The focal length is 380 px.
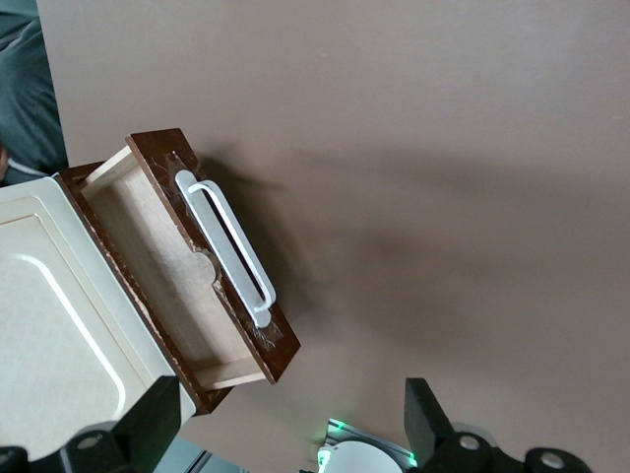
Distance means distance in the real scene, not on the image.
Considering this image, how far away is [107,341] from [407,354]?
0.421 meters

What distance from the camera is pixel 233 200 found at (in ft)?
2.024

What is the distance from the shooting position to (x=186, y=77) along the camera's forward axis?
564 mm

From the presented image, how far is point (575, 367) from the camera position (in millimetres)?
508

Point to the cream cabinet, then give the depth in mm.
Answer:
[54,325], 395 mm

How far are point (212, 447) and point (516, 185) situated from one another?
890 millimetres

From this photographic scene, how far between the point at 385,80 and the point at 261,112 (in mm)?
180

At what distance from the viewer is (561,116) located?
16.11 inches

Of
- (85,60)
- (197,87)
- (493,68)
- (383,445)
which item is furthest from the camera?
(383,445)

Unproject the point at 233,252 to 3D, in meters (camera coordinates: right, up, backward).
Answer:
(-0.098, -0.012, -0.446)

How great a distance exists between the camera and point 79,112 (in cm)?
67.3

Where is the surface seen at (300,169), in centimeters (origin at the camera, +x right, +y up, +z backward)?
(-2.5, 10.4, -55.1)

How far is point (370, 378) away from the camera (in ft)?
2.134

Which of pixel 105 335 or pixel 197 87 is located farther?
pixel 197 87

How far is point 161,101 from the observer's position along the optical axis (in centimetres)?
59.7

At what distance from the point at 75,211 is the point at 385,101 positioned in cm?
39.4

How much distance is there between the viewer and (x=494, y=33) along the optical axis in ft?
1.325

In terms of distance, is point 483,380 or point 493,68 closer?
point 493,68
